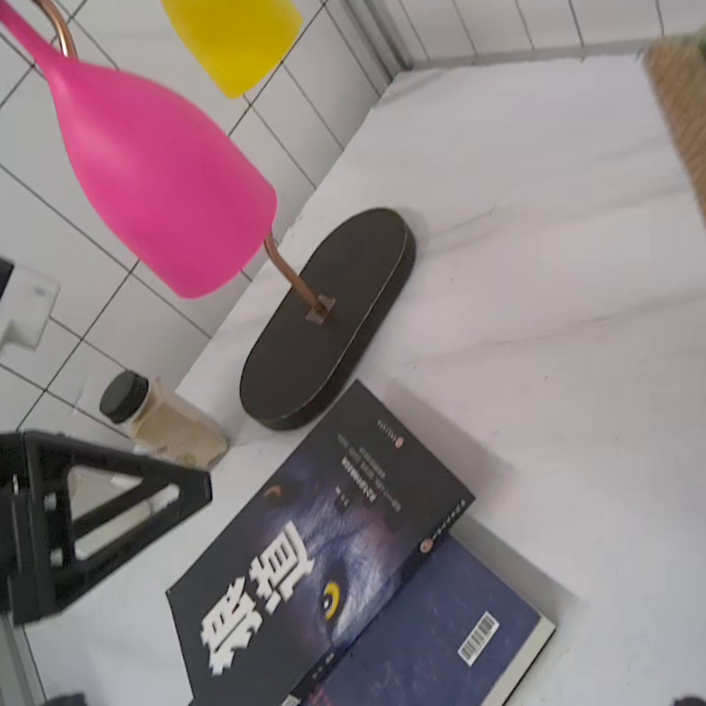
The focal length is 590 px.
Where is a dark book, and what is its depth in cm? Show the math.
Location: (342, 522)
Edge pixels: (193, 694), (417, 440)
Apparent size = sqrt((417 - 193)^2 + (694 - 440)^2) = 339 px
Actual size ≈ 20.6 cm
Distance from the camera = focal length * actual size / apparent size = 590 * 20.6 / 339 = 35.9 cm
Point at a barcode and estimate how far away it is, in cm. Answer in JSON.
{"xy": [482, 631], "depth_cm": 30.6}
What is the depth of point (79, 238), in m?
0.59
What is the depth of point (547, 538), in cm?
33.5
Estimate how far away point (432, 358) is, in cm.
45.3
